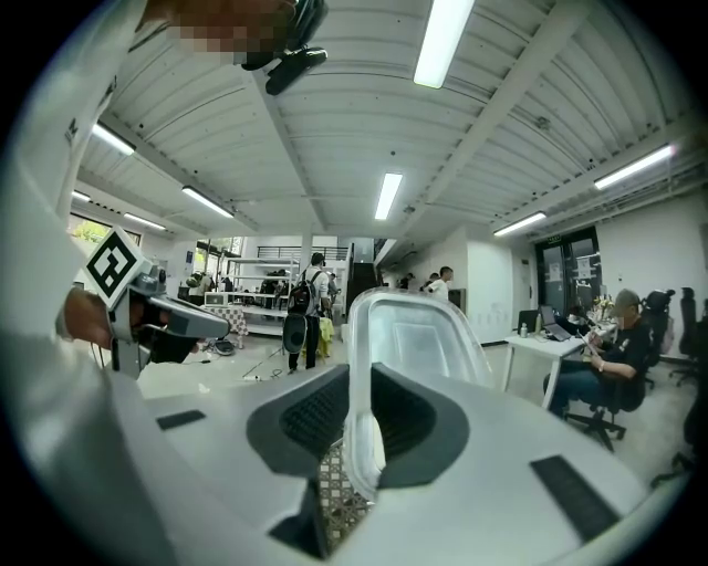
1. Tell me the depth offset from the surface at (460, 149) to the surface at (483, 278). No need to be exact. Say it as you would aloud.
One hundred seventy-one centimetres
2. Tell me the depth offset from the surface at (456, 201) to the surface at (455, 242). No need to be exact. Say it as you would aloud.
One hundred two centimetres
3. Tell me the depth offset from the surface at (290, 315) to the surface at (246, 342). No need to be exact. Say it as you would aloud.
One hundred four centimetres
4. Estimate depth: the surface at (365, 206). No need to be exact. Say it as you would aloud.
Three hundred twenty centimetres
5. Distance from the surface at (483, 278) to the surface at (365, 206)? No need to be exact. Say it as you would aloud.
Three hundred centimetres
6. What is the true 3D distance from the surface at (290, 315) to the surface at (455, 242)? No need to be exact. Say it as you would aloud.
Three hundred eighty-nine centimetres
